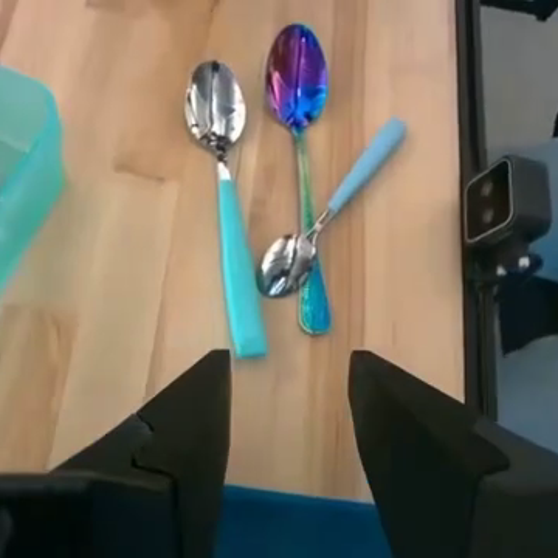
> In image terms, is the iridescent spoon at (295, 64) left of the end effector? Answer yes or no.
No.
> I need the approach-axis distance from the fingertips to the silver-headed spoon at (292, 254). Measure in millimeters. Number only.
196
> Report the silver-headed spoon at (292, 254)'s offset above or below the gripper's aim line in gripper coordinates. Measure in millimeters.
down: 33
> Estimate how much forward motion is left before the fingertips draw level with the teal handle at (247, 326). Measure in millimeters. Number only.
162
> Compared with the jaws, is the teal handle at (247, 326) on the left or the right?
left
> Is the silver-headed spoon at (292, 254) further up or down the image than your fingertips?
Up.
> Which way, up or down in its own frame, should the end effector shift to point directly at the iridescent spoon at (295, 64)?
up
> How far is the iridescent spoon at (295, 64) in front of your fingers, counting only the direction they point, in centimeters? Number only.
25.8
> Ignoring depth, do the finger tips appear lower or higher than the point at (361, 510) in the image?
Higher.
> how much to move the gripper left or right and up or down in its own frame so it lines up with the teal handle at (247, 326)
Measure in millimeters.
left: 10 / down: 64
